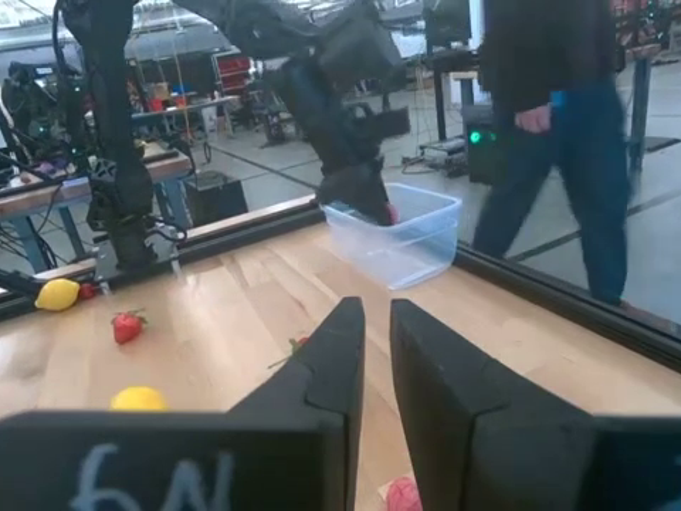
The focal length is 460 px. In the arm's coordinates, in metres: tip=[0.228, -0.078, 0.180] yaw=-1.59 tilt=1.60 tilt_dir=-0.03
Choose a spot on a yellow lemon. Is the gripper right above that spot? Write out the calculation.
Yellow lemon: pixel (138, 398)
Spot straight below the gripper: below the picture
Gap right in the picture ≈ -0.206 m
Gap up in the picture ≈ 0.227 m
Picture right, in the arm's axes = (cos(yaw), sin(yaw)) = (cos(-1.59), sin(-1.59)) = (-0.019, -1.000)
Picture up, in the arm's axes = (-sin(yaw), cos(yaw)) = (1.000, -0.019)
Move = gap right * picture right + gap up * picture up = -0.206 * (-0.019, -1.000) + 0.227 * (1.000, -0.019) = (0.231, 0.202) m
Goal = tip + move = (0.228, -0.078) + (0.231, 0.202) = (0.459, 0.124) m
Length of the move = sqrt(0.231^2 + 0.202^2) = 0.307 m
Lined up (within 0.02 m)? 0.307 >= 0.02, so no
